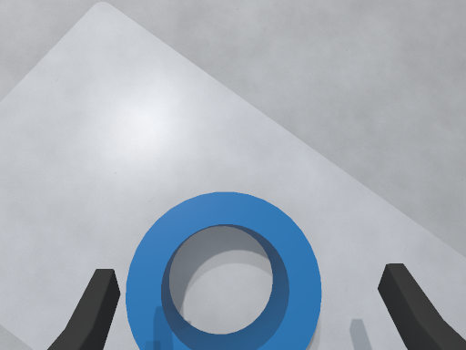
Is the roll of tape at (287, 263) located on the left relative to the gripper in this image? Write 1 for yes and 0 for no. 0
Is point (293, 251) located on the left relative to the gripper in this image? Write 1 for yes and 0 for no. 0
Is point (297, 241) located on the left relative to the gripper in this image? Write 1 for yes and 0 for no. 0
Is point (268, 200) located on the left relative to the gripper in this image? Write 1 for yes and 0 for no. 0
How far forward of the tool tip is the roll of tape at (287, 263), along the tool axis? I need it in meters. 0.051 meters
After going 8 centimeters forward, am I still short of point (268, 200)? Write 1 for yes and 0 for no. 1
